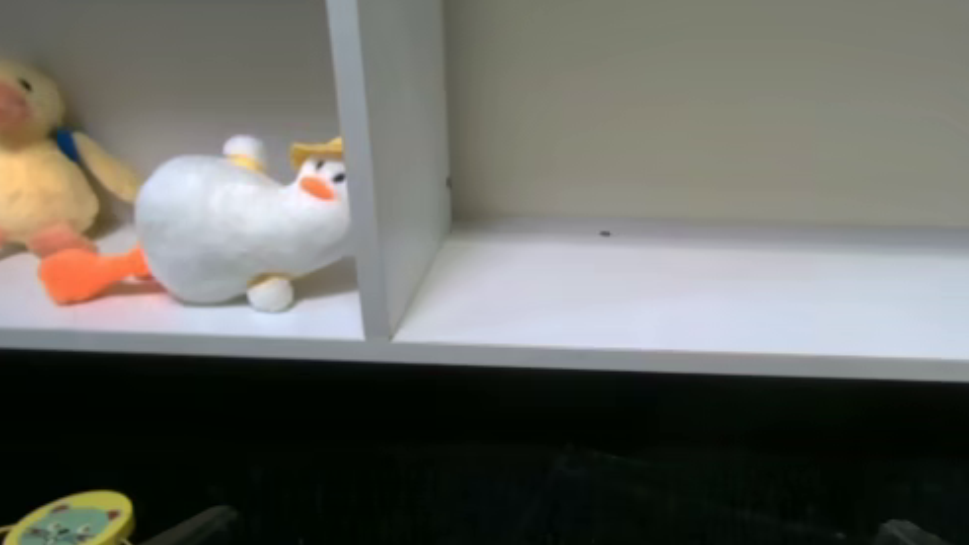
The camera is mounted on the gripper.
Question: Between the divider at (395, 143) and the yellow duck at (14, 153), which has the smaller pixel column number, counting from the image's left edge: the divider at (395, 143) or the yellow duck at (14, 153)?
Answer: the yellow duck

Question: Scanning the image right to left, which of the divider at (395, 143) or the yellow duck at (14, 153) would the arm reach last?
Answer: the yellow duck

Question: If the rattle at (52, 538) slid straight toward the gripper, which way would it move across this image, left or right?
Answer: right

Question: After a quarter turn to the right, which edge would the rattle at (52, 538) be closer to, the bottom or top?
Answer: top

